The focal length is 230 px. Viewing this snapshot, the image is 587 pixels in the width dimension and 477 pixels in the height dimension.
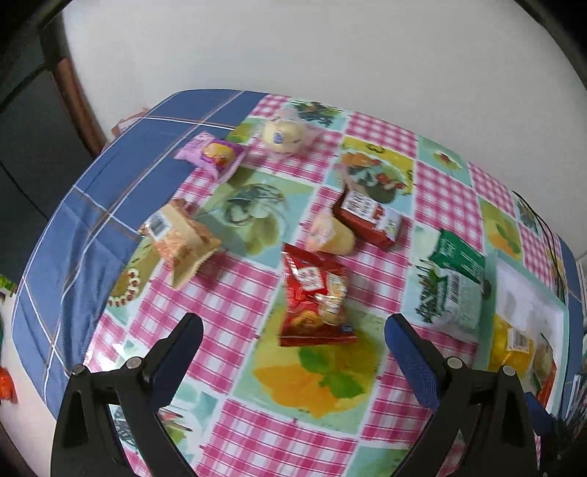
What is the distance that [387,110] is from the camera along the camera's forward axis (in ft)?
1.08

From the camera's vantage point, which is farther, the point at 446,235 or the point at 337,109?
the point at 337,109

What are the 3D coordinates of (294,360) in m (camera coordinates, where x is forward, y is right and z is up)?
(0.177, 0.002, -0.092)

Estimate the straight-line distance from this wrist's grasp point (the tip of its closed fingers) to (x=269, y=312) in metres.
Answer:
0.07

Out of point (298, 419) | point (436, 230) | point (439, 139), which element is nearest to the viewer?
point (298, 419)

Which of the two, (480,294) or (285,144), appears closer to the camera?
(480,294)

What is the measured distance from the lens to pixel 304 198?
254mm

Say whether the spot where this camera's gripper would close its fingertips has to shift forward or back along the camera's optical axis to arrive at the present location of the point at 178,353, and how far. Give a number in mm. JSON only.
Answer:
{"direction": "back", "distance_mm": 53}

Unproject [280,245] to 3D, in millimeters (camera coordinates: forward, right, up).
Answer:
(227, -12, 7)

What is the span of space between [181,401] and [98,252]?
0.21m

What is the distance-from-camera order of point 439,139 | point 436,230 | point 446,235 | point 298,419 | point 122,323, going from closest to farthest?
point 298,419 < point 122,323 < point 446,235 < point 436,230 < point 439,139

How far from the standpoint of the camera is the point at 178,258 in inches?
6.93

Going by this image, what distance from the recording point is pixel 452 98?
0.25 m

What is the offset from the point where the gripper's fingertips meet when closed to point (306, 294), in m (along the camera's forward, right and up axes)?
(0.032, 0.011, 0.004)

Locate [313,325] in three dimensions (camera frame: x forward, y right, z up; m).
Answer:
(0.151, 0.015, -0.050)

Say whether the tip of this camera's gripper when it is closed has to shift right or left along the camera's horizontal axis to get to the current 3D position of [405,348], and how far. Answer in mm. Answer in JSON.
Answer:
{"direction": "right", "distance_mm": 50}

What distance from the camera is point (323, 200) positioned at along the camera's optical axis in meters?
0.25

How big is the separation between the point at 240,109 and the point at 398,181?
1.015 feet

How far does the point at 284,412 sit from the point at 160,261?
0.637ft

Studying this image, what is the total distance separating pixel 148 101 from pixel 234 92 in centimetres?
40.0

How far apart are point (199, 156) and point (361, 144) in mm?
231

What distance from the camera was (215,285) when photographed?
204 mm

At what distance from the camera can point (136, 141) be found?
32.0cm

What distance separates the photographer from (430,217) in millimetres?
248

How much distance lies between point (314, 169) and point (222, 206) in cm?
12.4

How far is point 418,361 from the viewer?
0.234 feet
